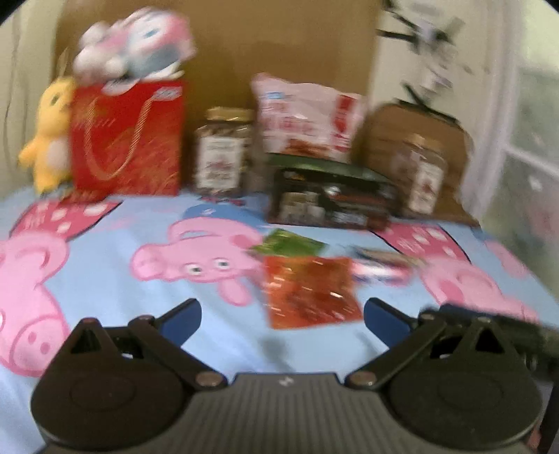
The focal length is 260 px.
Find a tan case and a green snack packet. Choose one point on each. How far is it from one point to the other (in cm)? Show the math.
Tan case: at (391, 123), depth ≈ 52.9 cm
Green snack packet: at (284, 243), depth ≈ 30.6 cm
Difference across the image ≈ 36.9 cm
Depth difference = 52.9 - 30.6 = 22.3 cm
Distance = sqrt(difference across the image^2 + depth difference^2) = sqrt(36.9^2 + 22.3^2) = 43.1 cm
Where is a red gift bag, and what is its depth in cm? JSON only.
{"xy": [125, 126], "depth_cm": 32.4}
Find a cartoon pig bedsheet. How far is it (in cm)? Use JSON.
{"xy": [113, 261], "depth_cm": 22.9}
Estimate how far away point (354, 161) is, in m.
0.57
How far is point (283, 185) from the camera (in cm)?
34.5
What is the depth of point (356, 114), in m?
0.50
